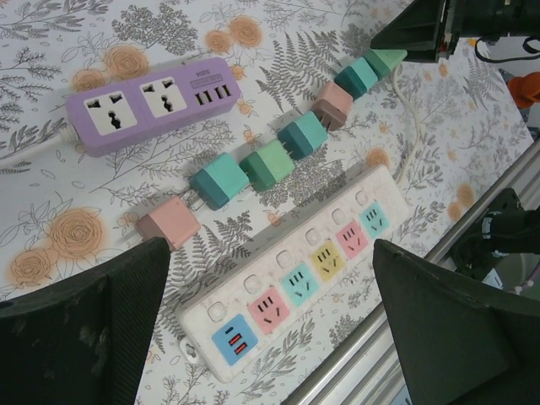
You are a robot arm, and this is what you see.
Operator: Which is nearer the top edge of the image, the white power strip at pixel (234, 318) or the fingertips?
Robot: The fingertips
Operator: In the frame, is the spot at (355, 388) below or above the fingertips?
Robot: Below
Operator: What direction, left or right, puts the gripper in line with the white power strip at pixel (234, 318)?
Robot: Left
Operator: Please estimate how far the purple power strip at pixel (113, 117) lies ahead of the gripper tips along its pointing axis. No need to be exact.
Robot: 16 centimeters
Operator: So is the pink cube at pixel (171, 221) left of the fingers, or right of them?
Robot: Left
